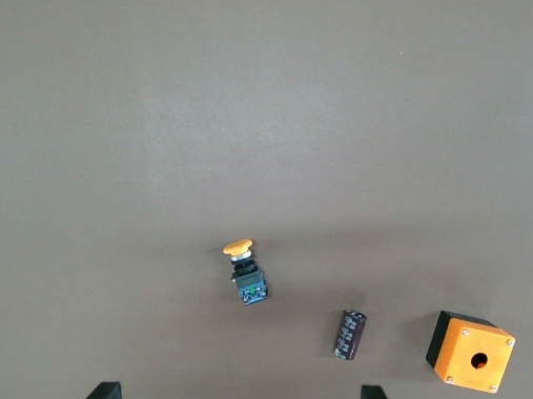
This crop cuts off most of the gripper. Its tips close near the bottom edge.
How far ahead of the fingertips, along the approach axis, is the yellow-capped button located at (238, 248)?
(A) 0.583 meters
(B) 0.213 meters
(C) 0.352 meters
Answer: (C) 0.352 meters
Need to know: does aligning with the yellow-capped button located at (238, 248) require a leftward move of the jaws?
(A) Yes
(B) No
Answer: (A) Yes
